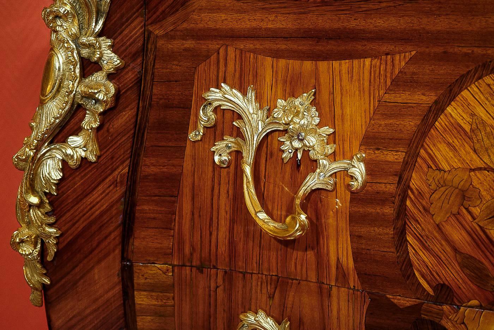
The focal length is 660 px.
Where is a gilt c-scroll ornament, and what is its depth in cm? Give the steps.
Location: (292, 144)
Opposite edges: (206, 92), (357, 192)
Apparent size = sqrt((357 - 206)^2 + (192 - 92)^2) = 181 px
Real size ≈ 15.0 cm
Distance = focal length * real size / apparent size = 660 * 15.0 / 181 = 54.7 cm
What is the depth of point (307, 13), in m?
0.535
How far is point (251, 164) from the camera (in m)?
0.549
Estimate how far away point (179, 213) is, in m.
0.583
